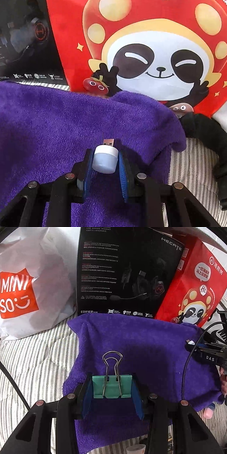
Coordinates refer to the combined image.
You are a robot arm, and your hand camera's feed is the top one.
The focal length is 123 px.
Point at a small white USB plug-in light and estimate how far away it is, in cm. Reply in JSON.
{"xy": [104, 159], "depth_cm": 10.5}
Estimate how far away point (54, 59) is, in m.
0.145
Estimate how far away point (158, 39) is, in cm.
7.9
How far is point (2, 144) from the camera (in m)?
0.131
